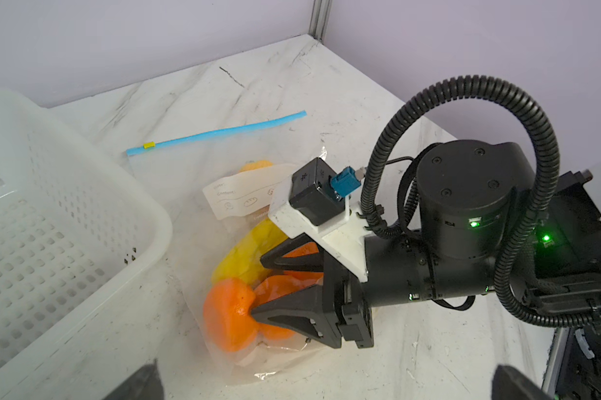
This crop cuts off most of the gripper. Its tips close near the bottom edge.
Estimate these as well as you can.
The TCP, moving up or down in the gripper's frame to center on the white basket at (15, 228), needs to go 9.4 cm down.
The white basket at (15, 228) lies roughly 41.9 cm from the fingertips.
